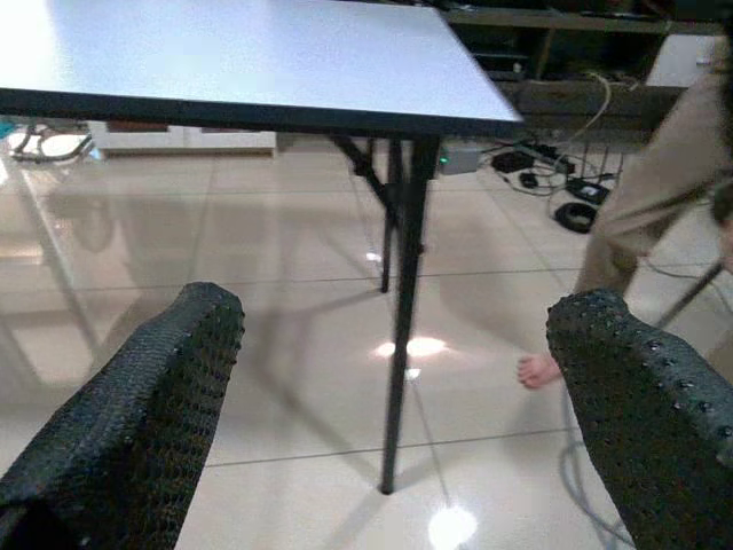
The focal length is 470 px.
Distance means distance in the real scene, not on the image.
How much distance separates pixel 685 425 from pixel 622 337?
0.060 ft

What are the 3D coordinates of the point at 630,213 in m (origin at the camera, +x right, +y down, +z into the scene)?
(0.435, -0.089, 0.765)

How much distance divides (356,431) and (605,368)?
0.867m

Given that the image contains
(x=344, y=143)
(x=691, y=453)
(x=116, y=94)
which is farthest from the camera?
(x=344, y=143)

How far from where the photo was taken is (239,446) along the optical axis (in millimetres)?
854

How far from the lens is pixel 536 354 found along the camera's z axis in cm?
108.1

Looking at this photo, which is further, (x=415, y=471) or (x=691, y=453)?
(x=415, y=471)

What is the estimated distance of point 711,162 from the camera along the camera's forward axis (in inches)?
27.58

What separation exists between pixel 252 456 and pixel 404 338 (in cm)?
42.2

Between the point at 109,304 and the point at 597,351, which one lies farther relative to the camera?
the point at 109,304

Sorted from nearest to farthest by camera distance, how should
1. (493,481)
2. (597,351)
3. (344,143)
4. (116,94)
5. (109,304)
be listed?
(597,351)
(116,94)
(344,143)
(493,481)
(109,304)

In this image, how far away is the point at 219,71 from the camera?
1.593 feet

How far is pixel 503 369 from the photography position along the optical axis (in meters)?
1.038

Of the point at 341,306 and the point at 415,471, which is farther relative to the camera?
the point at 341,306

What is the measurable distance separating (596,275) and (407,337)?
0.439 metres

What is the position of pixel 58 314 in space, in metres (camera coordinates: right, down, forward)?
(-0.719, 0.109, 1.083)

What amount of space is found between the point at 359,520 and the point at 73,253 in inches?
40.72

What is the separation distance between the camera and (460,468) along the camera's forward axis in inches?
33.57

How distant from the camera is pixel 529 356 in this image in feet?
3.533

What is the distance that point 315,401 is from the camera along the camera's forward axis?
94.0 centimetres

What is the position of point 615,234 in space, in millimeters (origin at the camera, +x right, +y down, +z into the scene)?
(420, -56, 782)

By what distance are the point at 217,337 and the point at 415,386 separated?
3.077ft

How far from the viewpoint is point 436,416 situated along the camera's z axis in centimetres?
93.0
